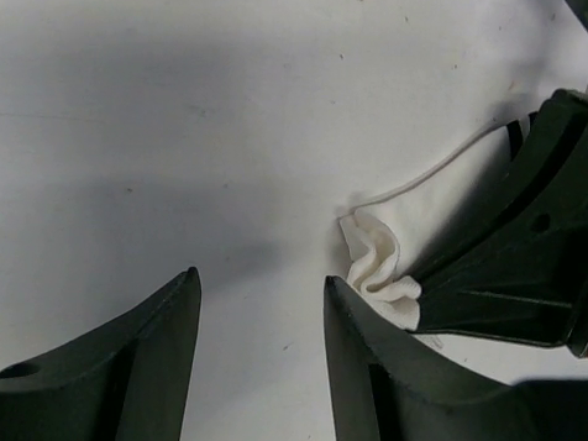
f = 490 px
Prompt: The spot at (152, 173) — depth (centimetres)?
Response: 16cm.

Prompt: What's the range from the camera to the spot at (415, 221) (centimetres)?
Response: 23cm.

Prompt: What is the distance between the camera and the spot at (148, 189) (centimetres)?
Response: 16cm.

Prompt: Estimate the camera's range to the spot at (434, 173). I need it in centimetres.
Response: 23cm.

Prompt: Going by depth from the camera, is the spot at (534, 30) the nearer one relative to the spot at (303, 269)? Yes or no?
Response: No.

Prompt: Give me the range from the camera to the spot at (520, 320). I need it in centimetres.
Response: 22cm.

